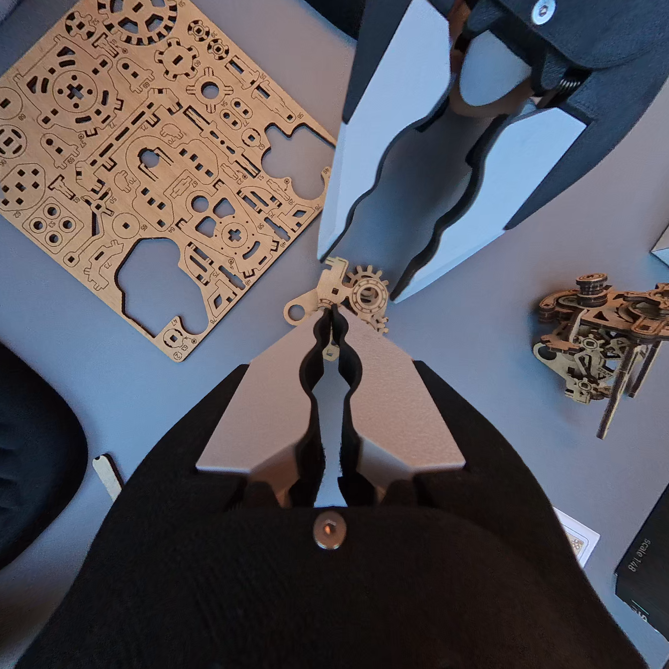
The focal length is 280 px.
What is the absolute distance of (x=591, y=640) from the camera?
0.133 ft

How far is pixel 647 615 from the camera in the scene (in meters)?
0.168

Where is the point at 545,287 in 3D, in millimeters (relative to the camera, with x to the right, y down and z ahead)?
(140, -31, 187)

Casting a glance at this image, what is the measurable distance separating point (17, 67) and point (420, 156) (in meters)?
0.238

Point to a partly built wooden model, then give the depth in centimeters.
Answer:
[608, 340], 14.7 centimeters

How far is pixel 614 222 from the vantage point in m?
0.190

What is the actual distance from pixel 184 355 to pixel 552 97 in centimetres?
20.8

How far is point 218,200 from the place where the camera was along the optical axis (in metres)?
0.169

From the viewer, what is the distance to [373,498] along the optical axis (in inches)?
6.95

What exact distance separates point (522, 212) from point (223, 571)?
0.152m

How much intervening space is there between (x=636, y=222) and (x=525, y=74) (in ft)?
0.516

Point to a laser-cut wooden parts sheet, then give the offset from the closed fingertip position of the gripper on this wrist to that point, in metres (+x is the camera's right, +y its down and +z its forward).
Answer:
[127, 145], offset (-0.120, -0.098, 0.012)

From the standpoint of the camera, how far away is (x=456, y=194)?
0.597 feet

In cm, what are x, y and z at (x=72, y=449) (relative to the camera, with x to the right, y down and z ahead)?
(-14.7, 6.4, 15.7)

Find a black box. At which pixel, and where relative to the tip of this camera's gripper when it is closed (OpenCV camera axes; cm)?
[644, 579], offset (19.6, 16.7, 2.3)

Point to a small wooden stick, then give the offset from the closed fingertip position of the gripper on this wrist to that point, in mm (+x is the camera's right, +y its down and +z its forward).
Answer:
(107, 474), offset (-131, 95, 10)

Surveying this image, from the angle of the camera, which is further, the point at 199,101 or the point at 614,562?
the point at 614,562

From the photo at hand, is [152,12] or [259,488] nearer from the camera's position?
[259,488]

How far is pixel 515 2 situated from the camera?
84 millimetres

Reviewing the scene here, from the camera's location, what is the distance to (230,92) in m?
0.169

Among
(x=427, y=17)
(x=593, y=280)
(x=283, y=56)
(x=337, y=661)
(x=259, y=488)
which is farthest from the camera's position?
(x=283, y=56)
